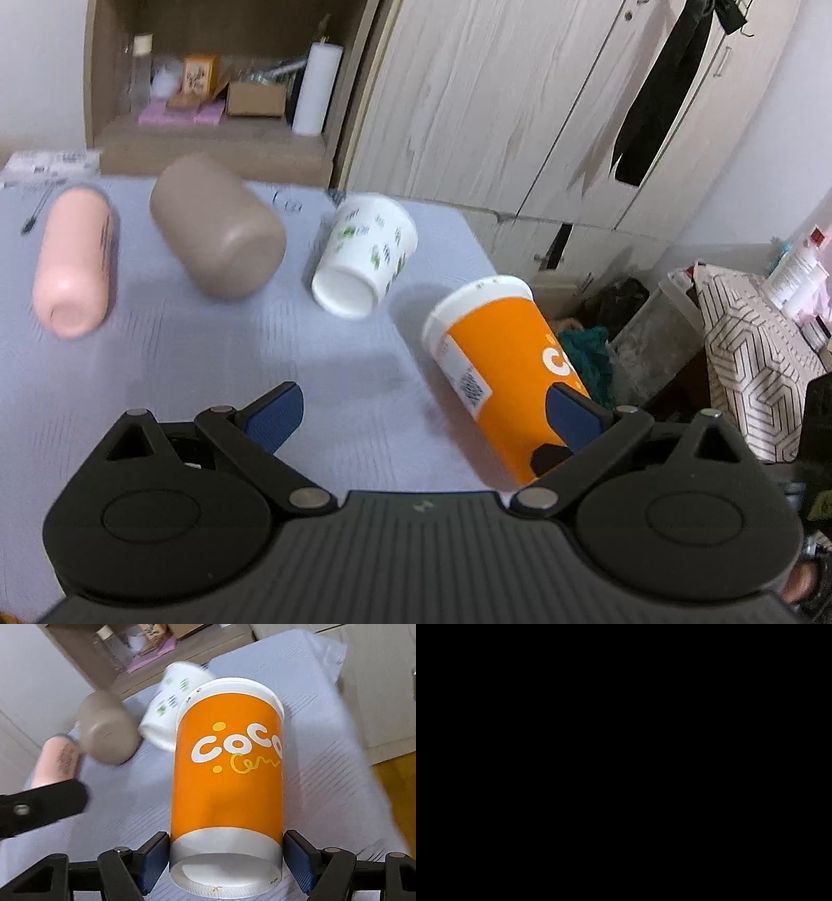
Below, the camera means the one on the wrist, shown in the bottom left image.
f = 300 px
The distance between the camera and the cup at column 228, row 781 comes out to 0.128 m.
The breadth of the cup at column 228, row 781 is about 0.054 m.
